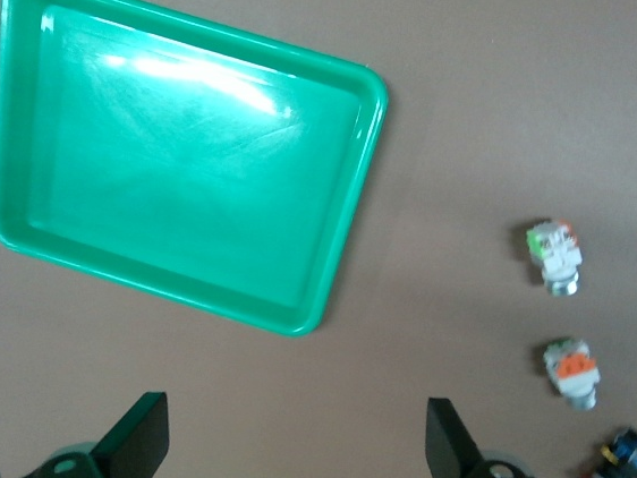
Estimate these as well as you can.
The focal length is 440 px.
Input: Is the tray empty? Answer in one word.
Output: Yes
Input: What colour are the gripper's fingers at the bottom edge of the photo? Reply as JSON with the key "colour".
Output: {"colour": "black"}
Input: Is the surface at (159, 400) at a shallower depth than the surface at (500, 201)? Return a boolean.
Output: True
Input: Which one is deeper in the image, the surface at (285, 60) or the surface at (432, 416)?
Output: The surface at (285, 60)
Input: Could you estimate how far the surface at (211, 73) is from the camera? In cm, please.
Output: ~39.7 cm
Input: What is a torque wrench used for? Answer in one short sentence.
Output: It tightens bolts or nuts to a set torque.
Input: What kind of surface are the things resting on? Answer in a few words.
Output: A plain brownish-grey surface
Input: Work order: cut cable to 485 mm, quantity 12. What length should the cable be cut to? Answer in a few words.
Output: 485 mm
Input: Camera distance of the green tray at pixel (185, 150)? In cm, please.
Output: ~41.6 cm
